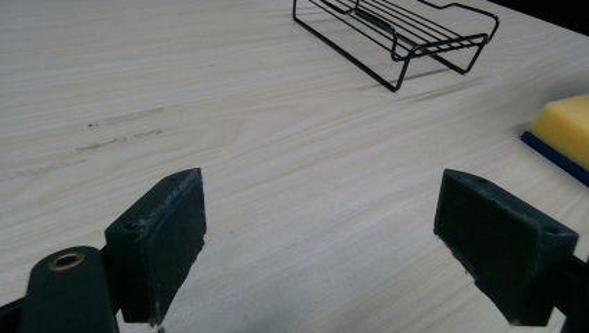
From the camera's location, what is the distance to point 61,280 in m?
0.06

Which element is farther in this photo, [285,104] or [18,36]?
[18,36]

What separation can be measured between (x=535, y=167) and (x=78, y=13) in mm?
481

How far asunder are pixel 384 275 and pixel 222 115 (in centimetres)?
16.2

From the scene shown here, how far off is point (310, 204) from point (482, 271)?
112mm

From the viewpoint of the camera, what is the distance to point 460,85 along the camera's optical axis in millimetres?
308

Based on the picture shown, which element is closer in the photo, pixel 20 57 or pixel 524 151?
pixel 524 151

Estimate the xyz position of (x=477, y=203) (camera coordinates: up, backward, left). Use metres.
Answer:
(-0.010, -0.081, -0.049)

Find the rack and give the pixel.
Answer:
(403, 35)

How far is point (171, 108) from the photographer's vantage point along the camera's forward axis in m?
0.24

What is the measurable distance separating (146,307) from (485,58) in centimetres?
42.8

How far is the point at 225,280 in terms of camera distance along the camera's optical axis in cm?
14.6

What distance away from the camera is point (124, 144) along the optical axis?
0.20m

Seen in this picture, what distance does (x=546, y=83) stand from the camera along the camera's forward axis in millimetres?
330

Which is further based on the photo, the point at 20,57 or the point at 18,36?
the point at 18,36

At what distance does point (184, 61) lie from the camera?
28.8 cm

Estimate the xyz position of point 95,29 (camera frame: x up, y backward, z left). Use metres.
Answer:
(0.146, -0.318, 0.212)

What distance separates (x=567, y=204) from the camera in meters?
0.20
